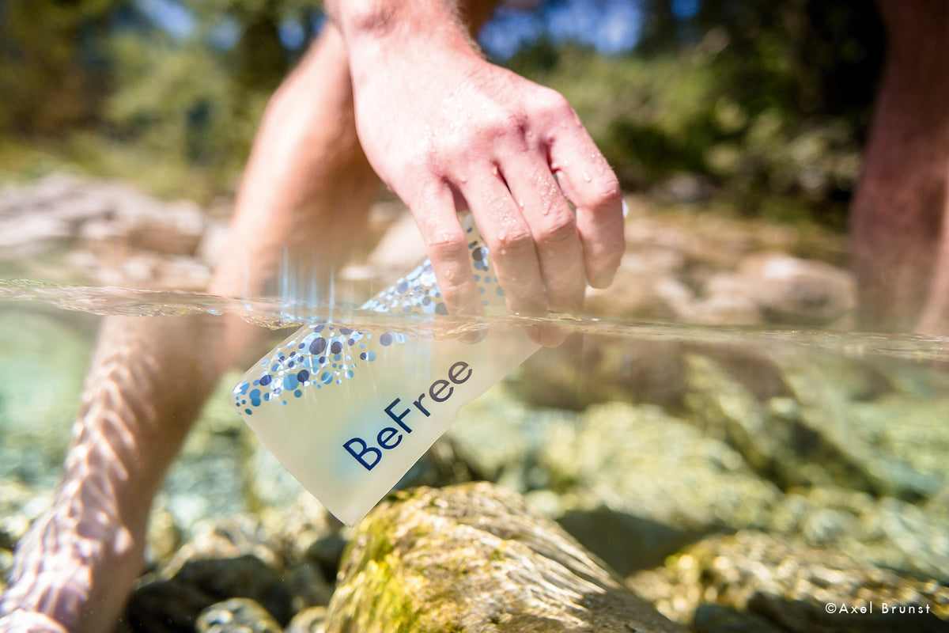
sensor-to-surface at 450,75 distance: 13.4 inches
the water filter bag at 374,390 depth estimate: 12.8 inches
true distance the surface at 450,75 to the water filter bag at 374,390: 6.1 inches
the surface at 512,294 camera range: 12.4 inches
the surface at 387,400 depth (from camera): 12.8 inches
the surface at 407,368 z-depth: 12.9 inches
